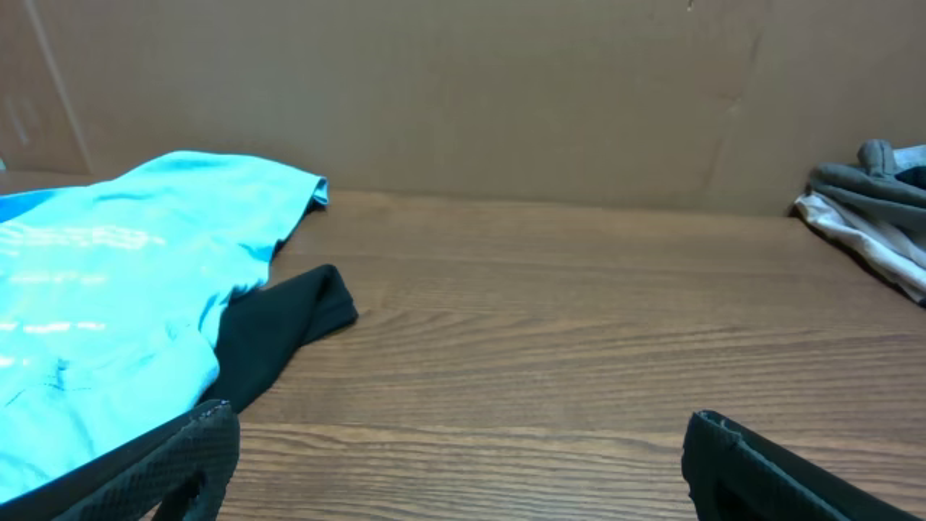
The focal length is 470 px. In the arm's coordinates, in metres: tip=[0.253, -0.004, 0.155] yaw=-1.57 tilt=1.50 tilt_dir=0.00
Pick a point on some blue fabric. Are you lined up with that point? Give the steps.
Blue fabric: at (133, 251)
Where the gripper would land if it went straight down: below the picture
Error right in the picture ≈ -0.275 m
Error up in the picture ≈ 0.284 m
Picture right, in the arm's axes = (cos(yaw), sin(yaw)) = (cos(-1.57), sin(-1.57)) = (0.001, -1.000)
Picture up, in the arm's axes = (-sin(yaw), cos(yaw)) = (1.000, 0.001)
Move = error right × picture right + error up × picture up = -0.275 × (0.001, -1.000) + 0.284 × (1.000, 0.001) = (0.284, 0.275) m
New position = tip + move = (0.253, -0.004) + (0.284, 0.275) = (0.537, 0.271) m
Length of the move = √(0.284² + 0.275²) = 0.395 m
Lined up (within 0.02 m)? 0.395 ≥ 0.02, so no
